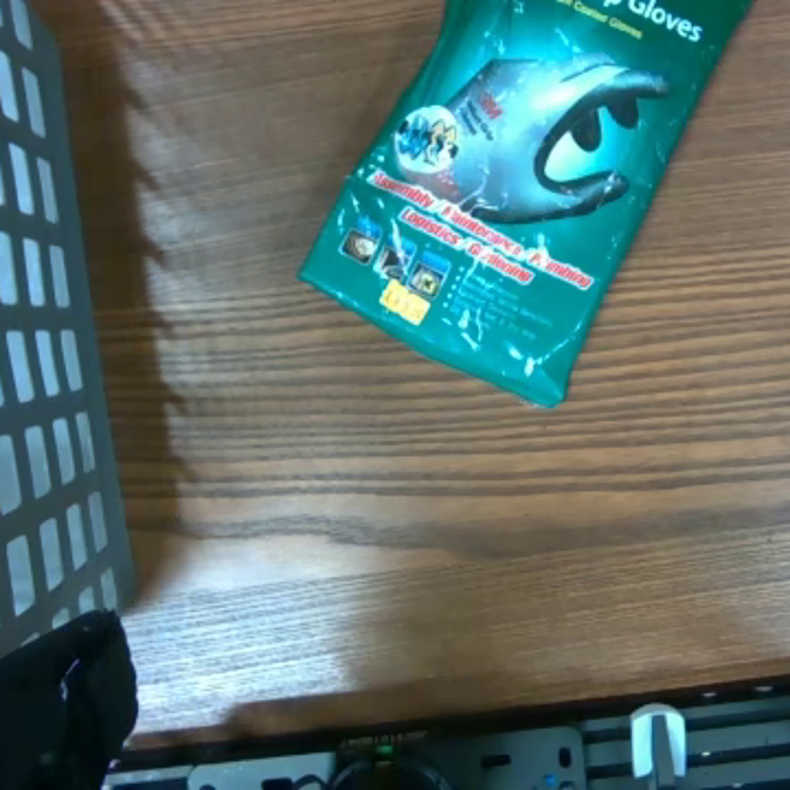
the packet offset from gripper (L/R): 0.001 metres right.
